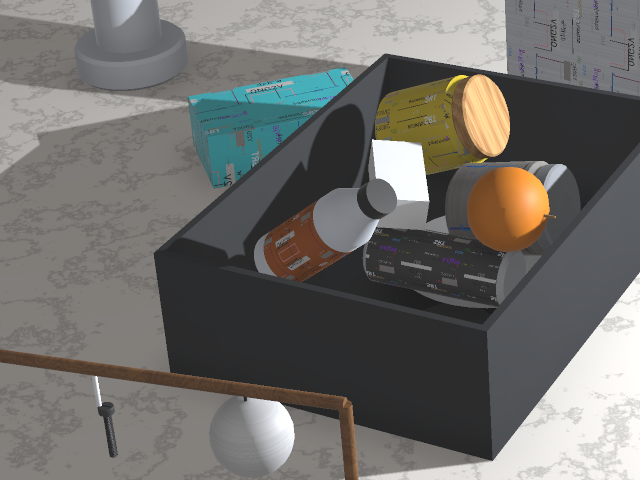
Distance, the bolt @ x=107, y=413 to the block @ x=404, y=180 (metres)? Just the number. -> 0.46
How far is the ball @ x=251, y=436 from where the picture was taken (metres)? Just the number. -> 1.31
quick check: the can @ x=442, y=264 or the bolt @ x=107, y=413 closer to cam? -> bolt
Work out how far the block @ x=404, y=180 is from the camera's viewpoint. Report lengths in metres. Just the number. -> 1.74
Compute the depth of pixel x=551, y=110 in camera coordinates. Report lengths in metres. Just the number. -> 1.85
Find out if pixel x=517, y=33 is farther than 4 meters from the camera
Answer yes or no. -> no
At what distance from the camera does pixel x=613, y=10 appear (metres)? Just the number. -> 1.92
